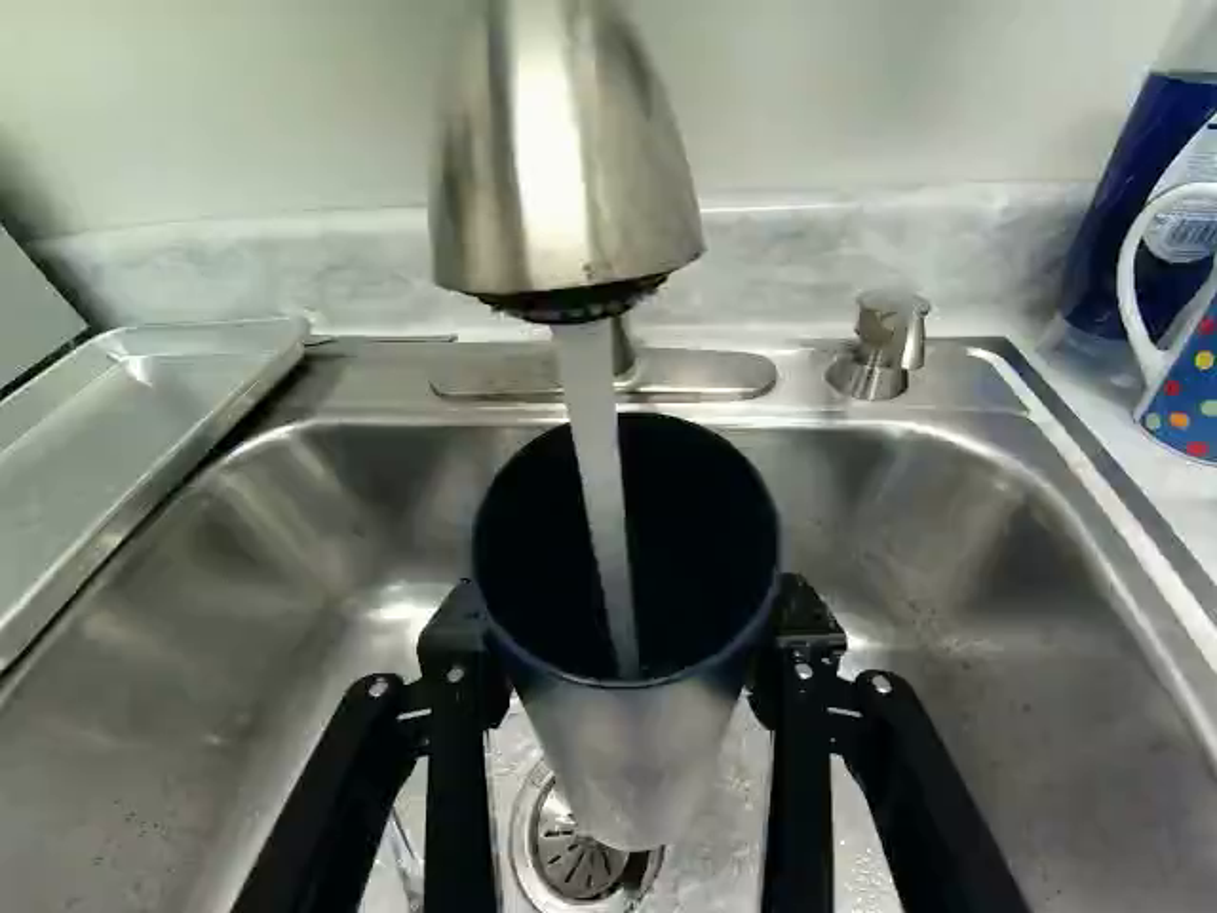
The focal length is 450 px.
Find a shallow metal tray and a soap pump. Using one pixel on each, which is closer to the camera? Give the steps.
Shallow metal tray: pixel (162, 411), depth ≈ 35.4 cm
Soap pump: pixel (883, 347), depth ≈ 28.9 cm
Comparison: 28.9 < 35.4
Answer: soap pump
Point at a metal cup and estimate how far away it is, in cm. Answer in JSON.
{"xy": [632, 746], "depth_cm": 10.9}
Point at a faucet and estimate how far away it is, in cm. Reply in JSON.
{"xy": [565, 164], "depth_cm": 7.3}
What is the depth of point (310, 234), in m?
0.37
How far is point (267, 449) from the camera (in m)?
0.33
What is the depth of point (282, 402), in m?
0.35
